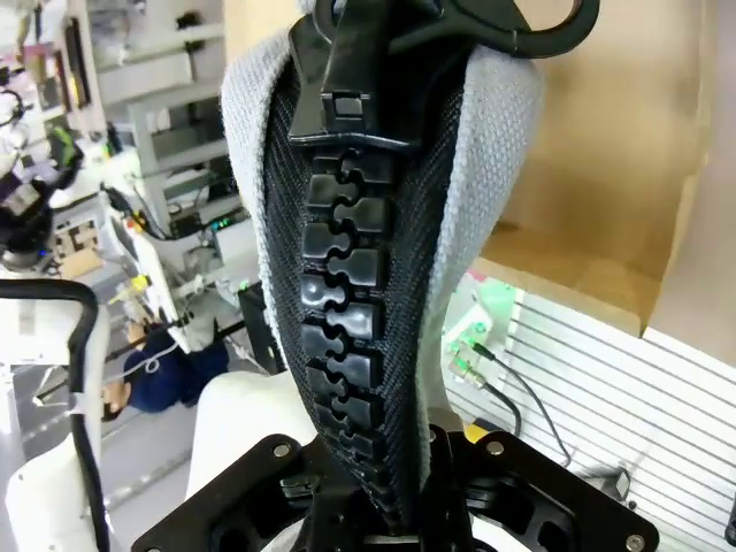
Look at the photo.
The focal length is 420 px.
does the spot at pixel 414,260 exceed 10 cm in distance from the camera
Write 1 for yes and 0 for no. 0
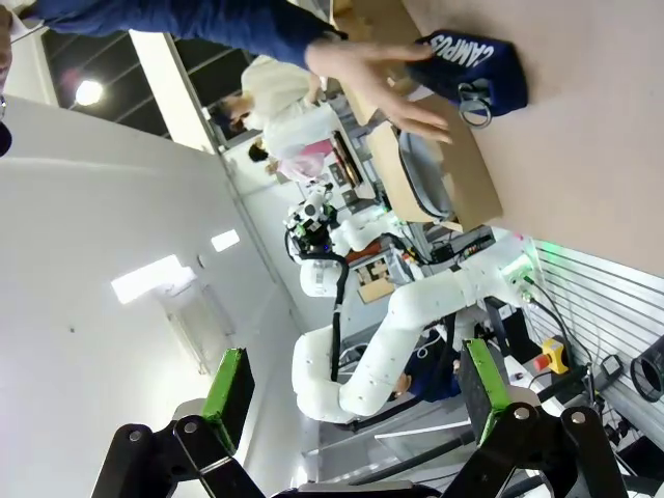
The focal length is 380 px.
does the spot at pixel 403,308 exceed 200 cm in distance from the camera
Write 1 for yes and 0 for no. 0
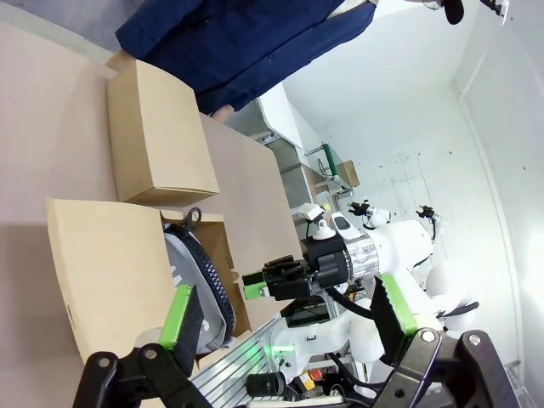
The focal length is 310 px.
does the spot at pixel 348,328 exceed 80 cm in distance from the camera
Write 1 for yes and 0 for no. 1
